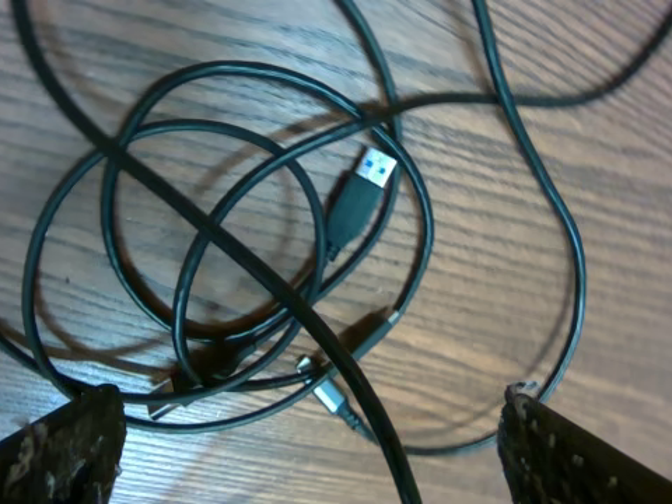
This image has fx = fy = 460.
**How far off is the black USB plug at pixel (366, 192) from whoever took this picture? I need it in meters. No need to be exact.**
0.18

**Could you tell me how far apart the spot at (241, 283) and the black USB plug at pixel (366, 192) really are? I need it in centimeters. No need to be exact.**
6

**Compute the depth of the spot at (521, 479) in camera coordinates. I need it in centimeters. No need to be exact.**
9

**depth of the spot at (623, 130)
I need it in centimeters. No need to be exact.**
22

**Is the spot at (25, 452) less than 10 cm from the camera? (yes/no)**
yes

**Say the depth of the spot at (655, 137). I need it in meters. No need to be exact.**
0.23

